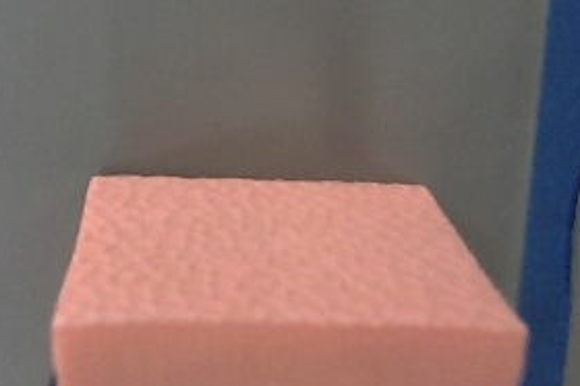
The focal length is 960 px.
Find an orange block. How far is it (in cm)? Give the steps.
Location: (293, 355)
Edges: (54, 362), (523, 362)
Size in pixels = 523 − 54 = 469 px
Physical size ≈ 5.8 cm
Distance = focal length × physical size ÷ size in pixels = 960 × 5.8 ÷ 469 = 11.9 cm
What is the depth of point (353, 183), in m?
0.17
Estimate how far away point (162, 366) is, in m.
0.12
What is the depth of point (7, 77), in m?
0.17
